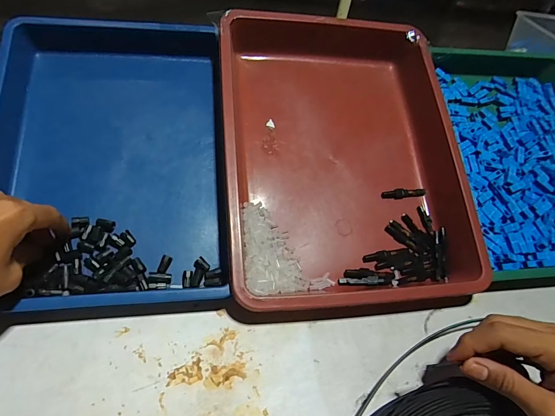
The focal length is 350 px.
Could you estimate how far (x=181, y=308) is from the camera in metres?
0.34

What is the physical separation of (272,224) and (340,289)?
0.10 meters

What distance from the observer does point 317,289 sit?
1.203ft

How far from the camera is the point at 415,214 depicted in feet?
1.39

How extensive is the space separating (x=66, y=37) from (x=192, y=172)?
0.735 feet

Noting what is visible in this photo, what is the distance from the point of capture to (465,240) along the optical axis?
38.4 centimetres

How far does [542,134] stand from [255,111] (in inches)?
15.43

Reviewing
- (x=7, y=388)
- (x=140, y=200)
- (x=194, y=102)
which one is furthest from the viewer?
(x=194, y=102)

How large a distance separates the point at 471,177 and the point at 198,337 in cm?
36.9

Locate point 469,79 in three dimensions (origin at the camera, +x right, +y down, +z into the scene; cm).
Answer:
(27.6, -18.5, 51.5)

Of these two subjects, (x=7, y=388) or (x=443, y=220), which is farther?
(x=443, y=220)

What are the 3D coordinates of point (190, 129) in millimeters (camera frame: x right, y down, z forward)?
(-102, -91, 413)

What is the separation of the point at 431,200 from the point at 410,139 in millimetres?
85

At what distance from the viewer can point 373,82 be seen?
1.616ft

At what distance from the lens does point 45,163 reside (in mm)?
371

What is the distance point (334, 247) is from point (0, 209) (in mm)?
299

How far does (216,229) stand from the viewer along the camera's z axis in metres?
0.38

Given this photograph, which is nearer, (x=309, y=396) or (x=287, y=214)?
(x=309, y=396)

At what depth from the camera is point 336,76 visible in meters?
0.48

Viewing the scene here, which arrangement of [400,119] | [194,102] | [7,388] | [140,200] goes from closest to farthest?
[7,388] → [140,200] → [194,102] → [400,119]

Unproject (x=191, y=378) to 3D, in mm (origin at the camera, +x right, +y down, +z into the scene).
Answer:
(-72, 143, 295)

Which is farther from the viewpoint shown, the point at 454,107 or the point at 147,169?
the point at 454,107

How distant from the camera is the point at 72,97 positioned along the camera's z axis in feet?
1.33
